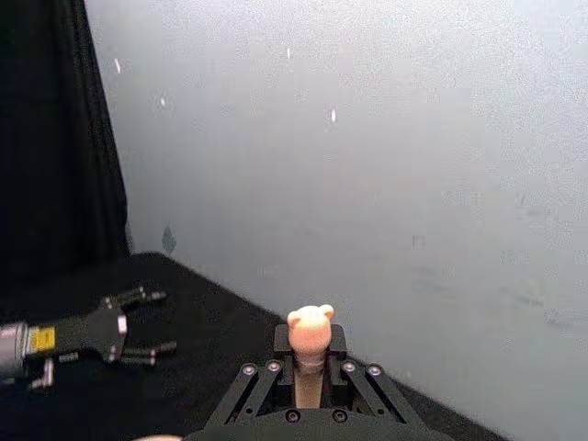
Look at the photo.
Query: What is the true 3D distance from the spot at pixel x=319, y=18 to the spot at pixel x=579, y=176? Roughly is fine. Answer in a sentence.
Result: Measured in 3D, the distance from the spot at pixel x=319, y=18 to the spot at pixel x=579, y=176 is 0.34 m.
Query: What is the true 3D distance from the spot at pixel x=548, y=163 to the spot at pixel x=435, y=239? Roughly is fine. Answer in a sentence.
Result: Measured in 3D, the distance from the spot at pixel x=548, y=163 to the spot at pixel x=435, y=239 is 0.14 m.
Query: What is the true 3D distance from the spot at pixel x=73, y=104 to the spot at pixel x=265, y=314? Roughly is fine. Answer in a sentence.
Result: Measured in 3D, the distance from the spot at pixel x=73, y=104 to the spot at pixel x=265, y=314 is 0.70 m.
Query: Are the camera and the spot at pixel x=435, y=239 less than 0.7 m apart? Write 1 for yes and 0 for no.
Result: 1
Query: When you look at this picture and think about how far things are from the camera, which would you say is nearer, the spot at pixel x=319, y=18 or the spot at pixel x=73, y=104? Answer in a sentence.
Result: Between the spot at pixel x=319, y=18 and the spot at pixel x=73, y=104, the one closer to the camera is the spot at pixel x=319, y=18.
